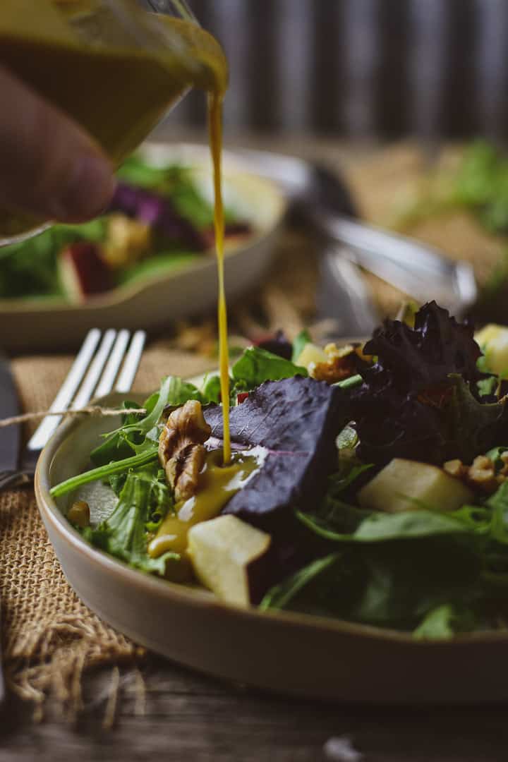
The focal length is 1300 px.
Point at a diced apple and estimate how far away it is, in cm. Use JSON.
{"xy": [413, 488], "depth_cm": 33.3}
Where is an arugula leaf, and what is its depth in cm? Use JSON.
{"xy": [389, 526], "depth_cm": 31.5}
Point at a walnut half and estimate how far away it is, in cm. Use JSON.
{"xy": [183, 448], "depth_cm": 35.7}
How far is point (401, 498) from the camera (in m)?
0.329
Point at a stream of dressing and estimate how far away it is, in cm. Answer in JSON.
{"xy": [220, 257], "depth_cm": 36.0}
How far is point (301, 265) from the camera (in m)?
0.685
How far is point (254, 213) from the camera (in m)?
0.707
